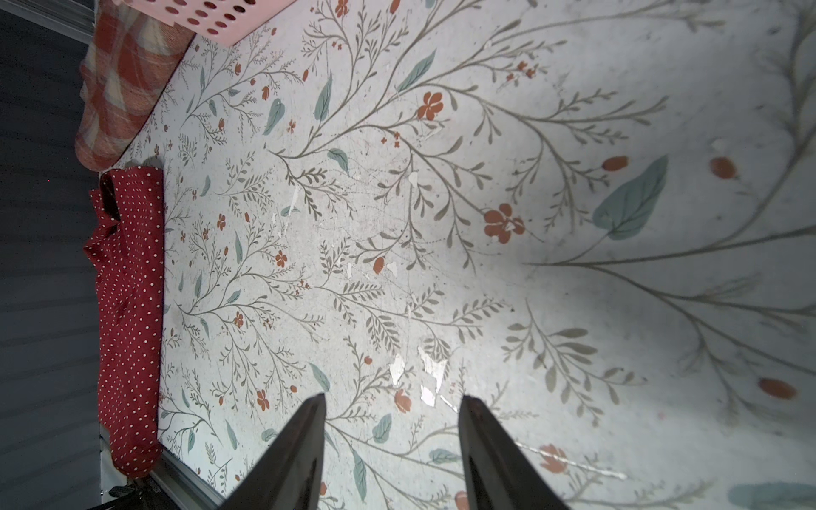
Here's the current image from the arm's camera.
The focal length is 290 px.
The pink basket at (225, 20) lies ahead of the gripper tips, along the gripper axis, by 24.1 cm.
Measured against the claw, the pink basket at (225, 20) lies left.
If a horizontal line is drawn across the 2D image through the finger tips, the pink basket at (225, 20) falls above it.
